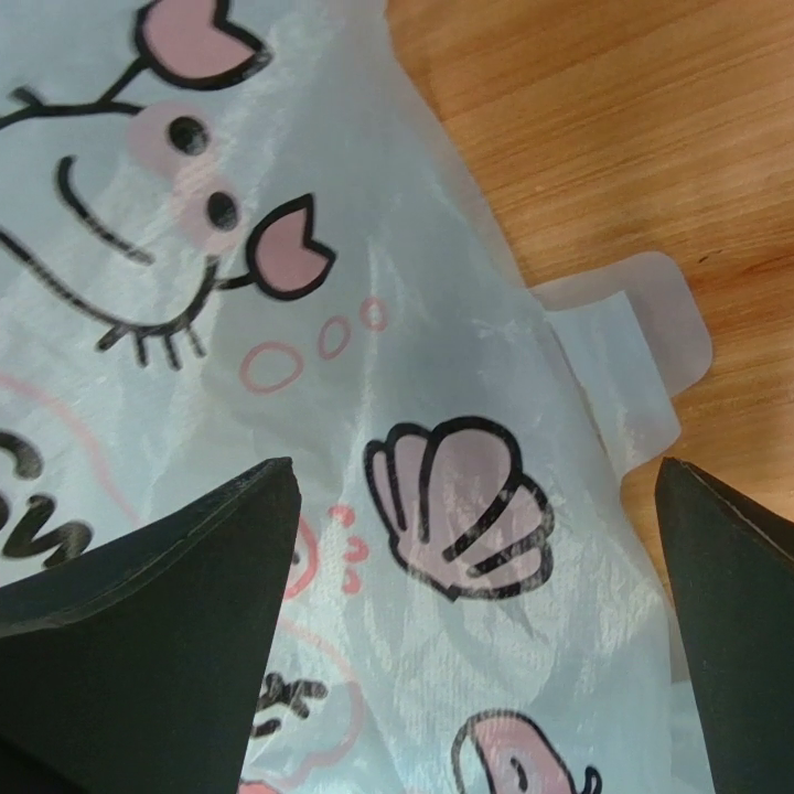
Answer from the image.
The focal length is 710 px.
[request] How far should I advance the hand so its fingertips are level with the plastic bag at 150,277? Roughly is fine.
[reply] 4 cm
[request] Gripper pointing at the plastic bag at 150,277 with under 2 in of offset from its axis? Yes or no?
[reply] no
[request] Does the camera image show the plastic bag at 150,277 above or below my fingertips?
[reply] above
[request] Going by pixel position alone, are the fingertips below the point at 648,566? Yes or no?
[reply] no
